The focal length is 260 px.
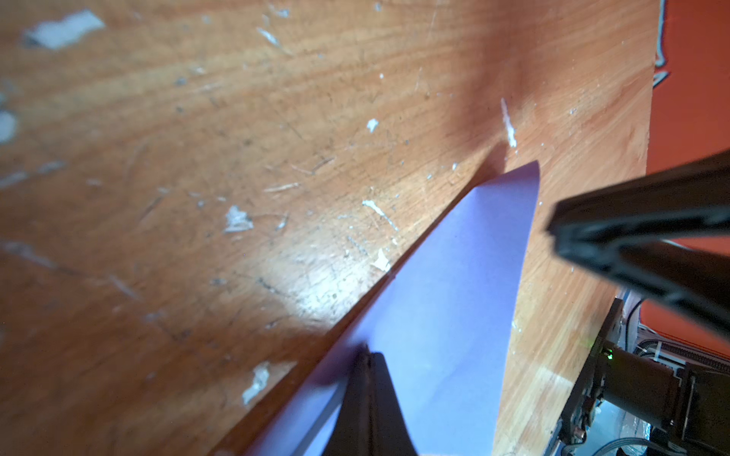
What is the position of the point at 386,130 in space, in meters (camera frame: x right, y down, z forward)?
(0.006, -0.030, 0.091)

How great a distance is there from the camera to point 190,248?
0.201 ft

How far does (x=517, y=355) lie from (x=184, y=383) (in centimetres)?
19.8

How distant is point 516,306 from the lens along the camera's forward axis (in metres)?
0.171

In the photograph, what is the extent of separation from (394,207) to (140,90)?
0.247 ft

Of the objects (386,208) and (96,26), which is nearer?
(96,26)

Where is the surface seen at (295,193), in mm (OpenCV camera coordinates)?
(-21, -8, 75)

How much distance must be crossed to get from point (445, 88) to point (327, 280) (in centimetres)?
8.6

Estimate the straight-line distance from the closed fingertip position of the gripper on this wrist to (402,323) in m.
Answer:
0.021

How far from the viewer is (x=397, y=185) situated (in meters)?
0.097

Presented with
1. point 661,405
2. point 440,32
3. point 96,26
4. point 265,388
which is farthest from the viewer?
point 661,405

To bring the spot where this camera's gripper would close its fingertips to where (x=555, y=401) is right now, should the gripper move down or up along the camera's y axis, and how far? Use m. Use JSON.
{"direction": "down", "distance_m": 0.117}

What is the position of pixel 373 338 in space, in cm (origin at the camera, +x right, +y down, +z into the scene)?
(0.2, 4.2, 9.8)

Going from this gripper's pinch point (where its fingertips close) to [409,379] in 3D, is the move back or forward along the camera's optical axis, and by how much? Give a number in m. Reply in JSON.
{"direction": "forward", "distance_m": 0.018}

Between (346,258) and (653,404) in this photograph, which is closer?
(346,258)

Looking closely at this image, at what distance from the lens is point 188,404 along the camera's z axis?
0.065m

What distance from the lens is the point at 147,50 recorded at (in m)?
0.053

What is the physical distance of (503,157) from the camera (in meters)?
0.138

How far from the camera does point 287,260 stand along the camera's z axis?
76 millimetres

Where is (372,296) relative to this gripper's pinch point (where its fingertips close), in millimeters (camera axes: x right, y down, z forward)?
(1, -24, 1)

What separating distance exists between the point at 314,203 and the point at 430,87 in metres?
0.064

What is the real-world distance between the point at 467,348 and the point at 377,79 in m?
0.129

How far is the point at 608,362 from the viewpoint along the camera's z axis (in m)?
0.328

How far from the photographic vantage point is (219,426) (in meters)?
0.070

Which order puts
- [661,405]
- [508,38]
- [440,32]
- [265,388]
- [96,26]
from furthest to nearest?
[661,405] > [508,38] > [440,32] > [265,388] > [96,26]

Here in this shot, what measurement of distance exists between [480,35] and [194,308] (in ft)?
0.477
